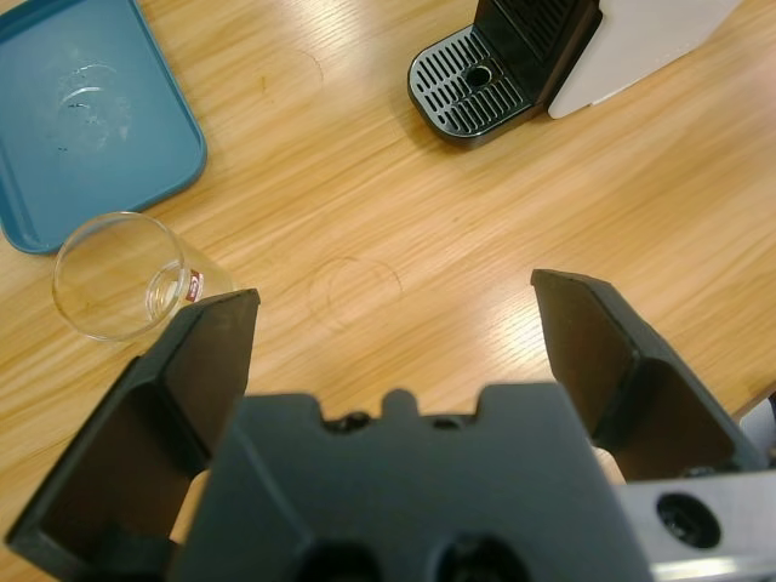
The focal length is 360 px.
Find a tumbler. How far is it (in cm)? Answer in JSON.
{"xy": [115, 277], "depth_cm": 28.0}
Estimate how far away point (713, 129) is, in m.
0.308
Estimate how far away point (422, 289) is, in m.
0.285
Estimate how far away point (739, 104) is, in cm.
31.3
